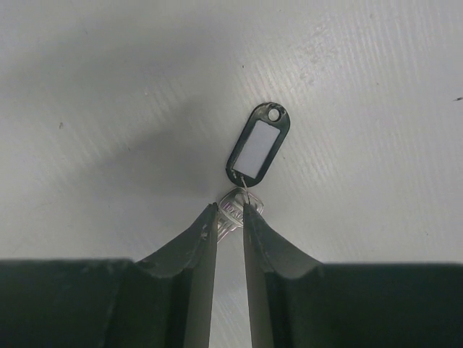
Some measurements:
Operator: Give the small silvery key's coordinates in the camera frame, in centimetres, with axes x right, y up, z backward.
Robot: (0.2, -1.6, -16.1)
Operator: Give three numbers, x, y, z, in centimetres: the position of the white label relative to the camera, with axes x right, y up, z backward.
Robot: (1.3, 1.6, -15.3)
